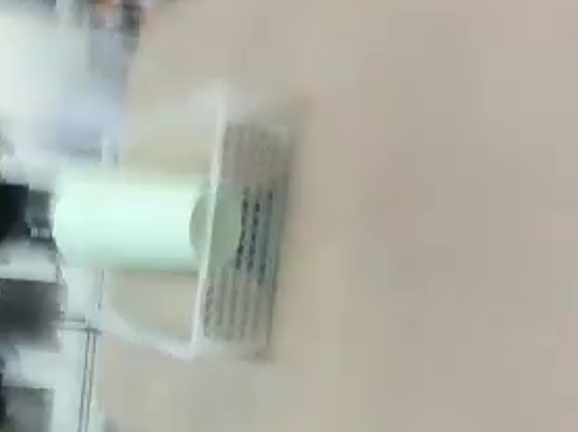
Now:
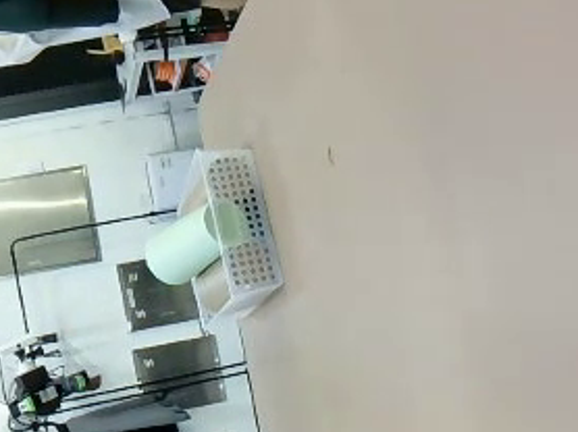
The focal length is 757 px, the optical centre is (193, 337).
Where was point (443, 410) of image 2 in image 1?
out of view
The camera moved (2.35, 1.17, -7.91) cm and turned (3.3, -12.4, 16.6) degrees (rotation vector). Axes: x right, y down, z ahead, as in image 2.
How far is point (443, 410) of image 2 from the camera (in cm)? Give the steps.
Same point in image 1: out of view, so can't triangulate
Depth by eye ≈ 58.0 cm
